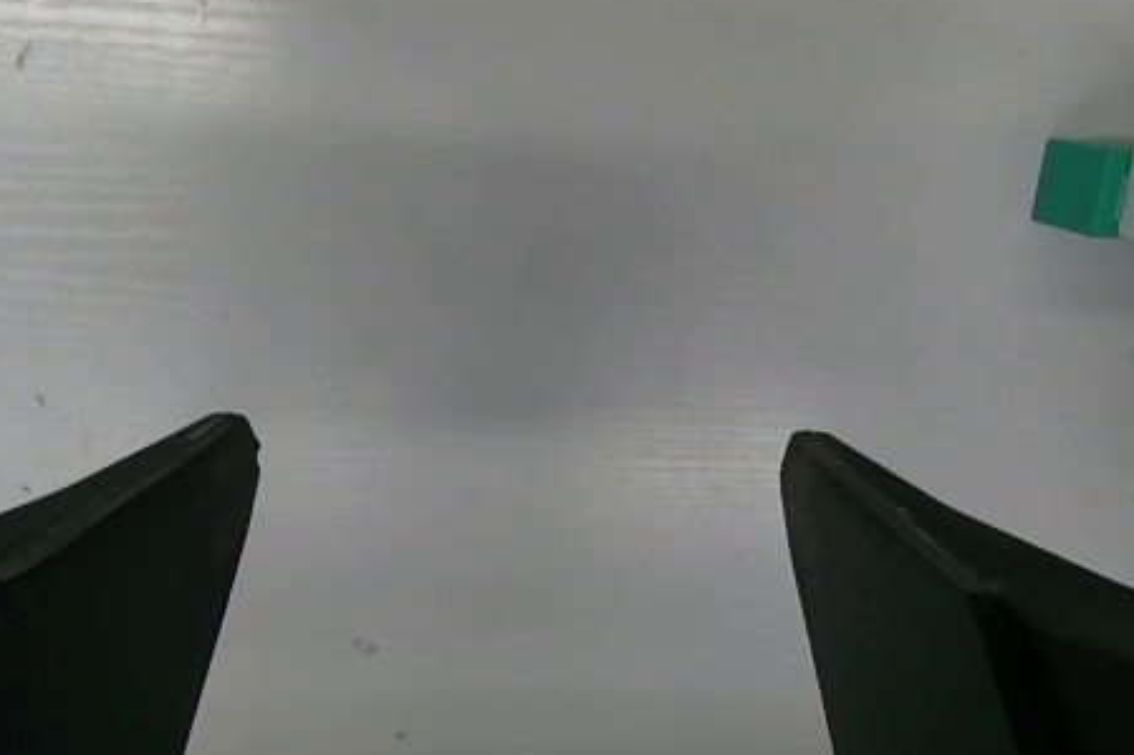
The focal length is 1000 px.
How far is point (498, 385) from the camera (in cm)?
32.2
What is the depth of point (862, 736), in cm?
11.1
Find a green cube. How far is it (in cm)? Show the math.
Location: (1084, 180)
Endpoints: (1073, 230), (1090, 143)
Span in pixels = sqrt((1090 - 1073)**2 + (230 - 143)**2) = 89 px
True span ~ 2.9 cm
Depth = focal length * true span / span in pixels = 1000 * 2.9 / 89 = 32.6 cm
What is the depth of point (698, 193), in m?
0.319
